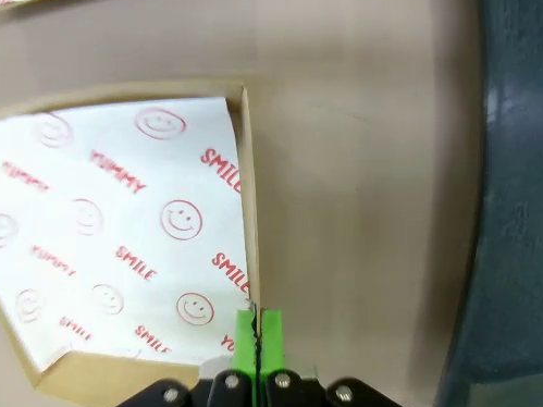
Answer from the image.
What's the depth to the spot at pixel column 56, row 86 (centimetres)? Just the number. 15.1
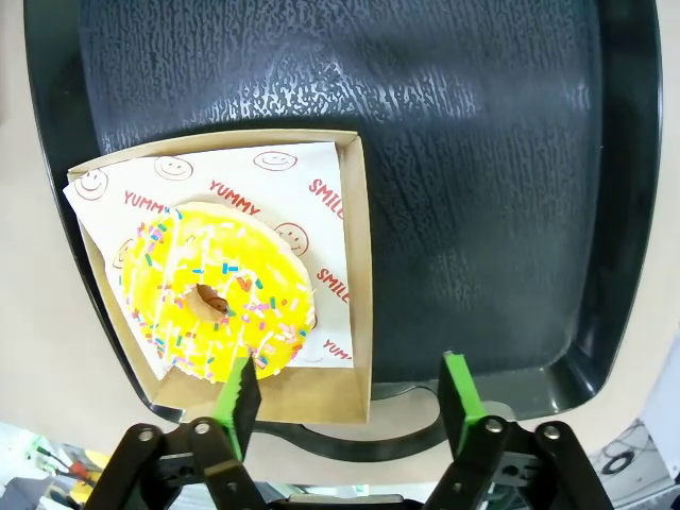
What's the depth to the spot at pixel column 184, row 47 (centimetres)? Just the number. 14.4
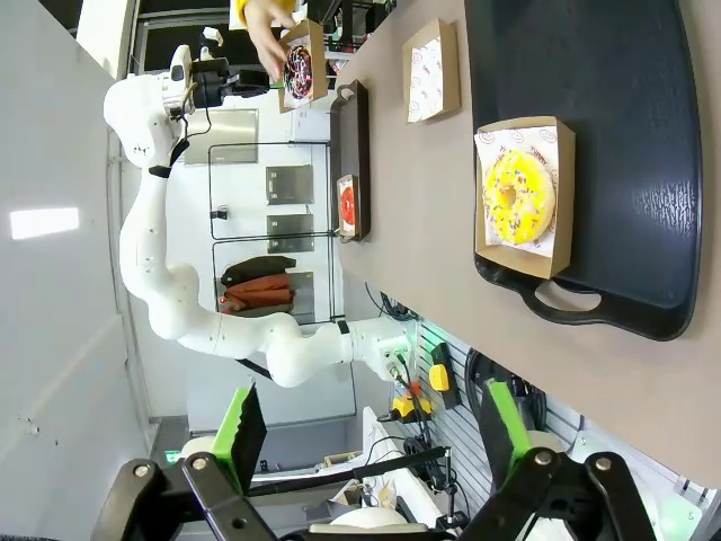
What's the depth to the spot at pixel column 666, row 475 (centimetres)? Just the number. 34.7
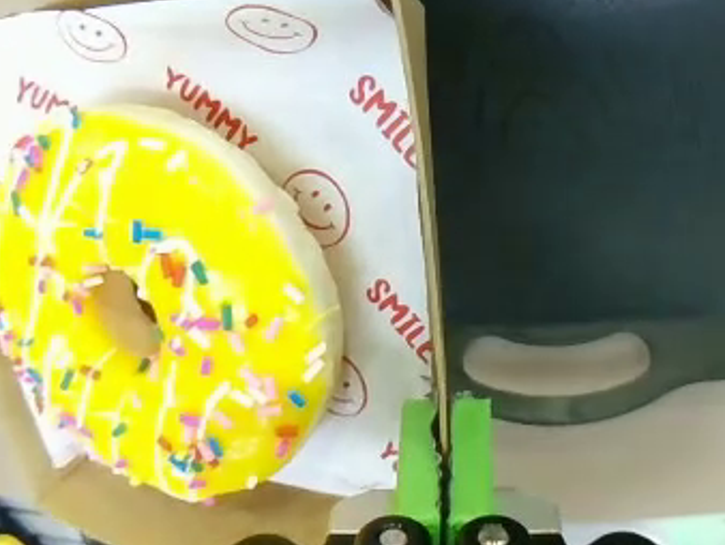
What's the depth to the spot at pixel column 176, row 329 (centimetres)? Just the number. 15.7
